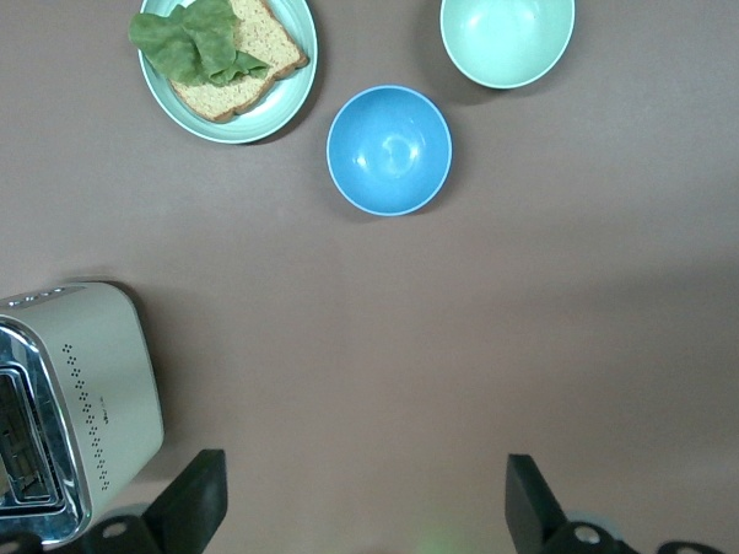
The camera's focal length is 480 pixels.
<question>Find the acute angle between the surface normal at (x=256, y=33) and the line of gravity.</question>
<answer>About 1°</answer>
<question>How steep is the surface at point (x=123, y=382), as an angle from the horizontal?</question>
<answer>About 90°</answer>
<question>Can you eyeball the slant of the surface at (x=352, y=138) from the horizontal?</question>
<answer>About 45°</answer>
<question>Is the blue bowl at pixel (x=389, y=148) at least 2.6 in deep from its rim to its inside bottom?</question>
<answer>No</answer>
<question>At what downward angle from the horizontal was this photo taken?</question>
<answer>About 78°</answer>
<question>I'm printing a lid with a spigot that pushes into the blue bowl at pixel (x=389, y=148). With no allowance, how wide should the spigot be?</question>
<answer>About 4.9 in</answer>
